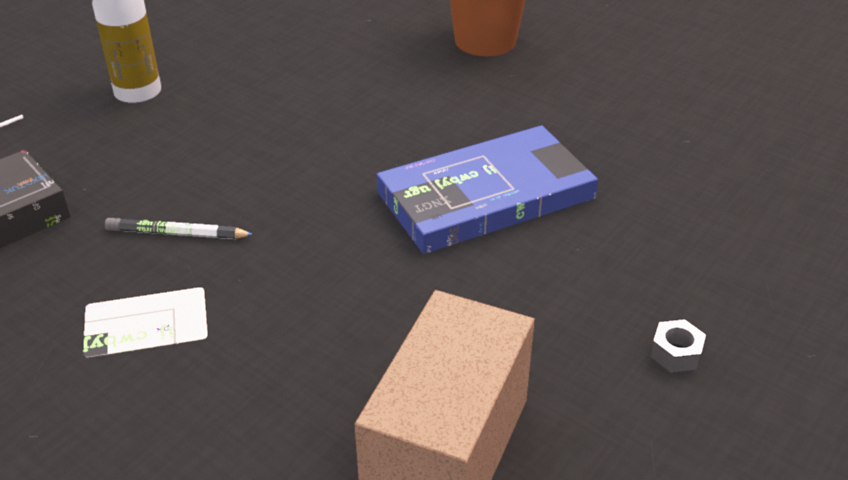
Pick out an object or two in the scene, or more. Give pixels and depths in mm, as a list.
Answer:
- pencil (174,228): 784 mm

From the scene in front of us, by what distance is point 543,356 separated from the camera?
690 mm

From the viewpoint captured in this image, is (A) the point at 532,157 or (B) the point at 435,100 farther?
(B) the point at 435,100

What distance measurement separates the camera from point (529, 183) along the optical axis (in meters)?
0.807

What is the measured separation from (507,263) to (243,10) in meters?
0.494

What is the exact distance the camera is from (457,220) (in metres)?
0.771

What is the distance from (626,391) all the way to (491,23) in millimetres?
450

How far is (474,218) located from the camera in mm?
774

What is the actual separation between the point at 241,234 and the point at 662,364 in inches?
13.36

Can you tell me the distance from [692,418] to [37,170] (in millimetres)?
550

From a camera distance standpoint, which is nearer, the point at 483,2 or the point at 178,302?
the point at 178,302

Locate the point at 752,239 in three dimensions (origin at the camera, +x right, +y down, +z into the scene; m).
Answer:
(0.263, 0.000, 0.786)

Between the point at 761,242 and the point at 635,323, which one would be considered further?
the point at 761,242

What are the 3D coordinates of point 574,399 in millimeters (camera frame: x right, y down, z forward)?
(101, 107, 660)

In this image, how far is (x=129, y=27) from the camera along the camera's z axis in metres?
0.892

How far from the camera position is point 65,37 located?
103.6cm

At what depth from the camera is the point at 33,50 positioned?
101.6 cm

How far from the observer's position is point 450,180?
31.91 inches
